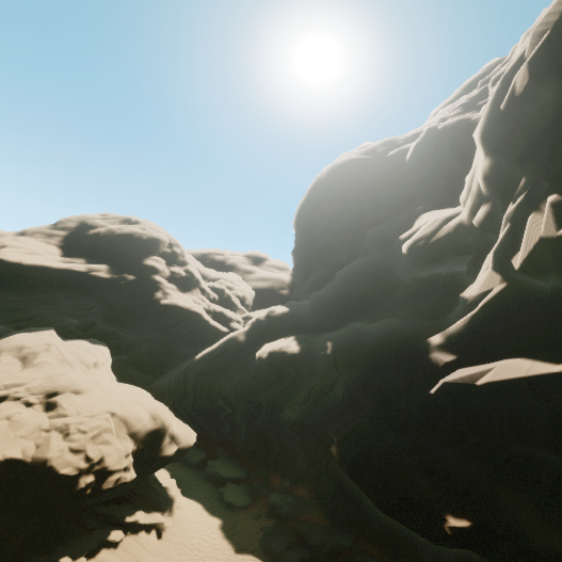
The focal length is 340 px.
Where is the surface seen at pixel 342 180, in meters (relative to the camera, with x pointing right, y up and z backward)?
(11.84, 19.56, -65.90)

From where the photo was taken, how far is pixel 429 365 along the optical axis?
22.2 meters

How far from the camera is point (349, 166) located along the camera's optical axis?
65.8 m

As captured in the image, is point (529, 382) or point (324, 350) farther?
point (324, 350)

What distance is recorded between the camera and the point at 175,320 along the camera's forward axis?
4409 centimetres

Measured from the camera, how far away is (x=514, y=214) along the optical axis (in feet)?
62.7

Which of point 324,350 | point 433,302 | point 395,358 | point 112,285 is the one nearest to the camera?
point 395,358

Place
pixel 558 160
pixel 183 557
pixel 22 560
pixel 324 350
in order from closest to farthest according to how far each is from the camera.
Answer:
pixel 22 560 → pixel 558 160 → pixel 183 557 → pixel 324 350

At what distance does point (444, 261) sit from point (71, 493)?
2931 centimetres

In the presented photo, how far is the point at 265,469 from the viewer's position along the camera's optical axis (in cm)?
3279

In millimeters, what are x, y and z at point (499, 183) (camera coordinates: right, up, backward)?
(13312, 5993, -21332)

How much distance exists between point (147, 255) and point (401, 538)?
3735 cm

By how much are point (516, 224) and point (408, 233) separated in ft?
53.3

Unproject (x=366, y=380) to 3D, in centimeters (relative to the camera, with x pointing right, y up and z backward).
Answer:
(607, -708, -2539)

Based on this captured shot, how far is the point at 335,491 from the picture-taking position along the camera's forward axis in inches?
1021

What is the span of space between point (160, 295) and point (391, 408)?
29483mm

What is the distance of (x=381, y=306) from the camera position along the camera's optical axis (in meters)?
34.9

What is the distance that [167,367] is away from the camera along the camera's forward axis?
4864cm

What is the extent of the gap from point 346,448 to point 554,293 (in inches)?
567

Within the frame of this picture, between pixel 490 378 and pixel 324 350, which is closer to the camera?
pixel 490 378

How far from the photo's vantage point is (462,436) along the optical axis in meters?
19.4

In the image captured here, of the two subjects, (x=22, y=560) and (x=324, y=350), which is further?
(x=324, y=350)

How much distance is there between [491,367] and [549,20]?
16.6 meters
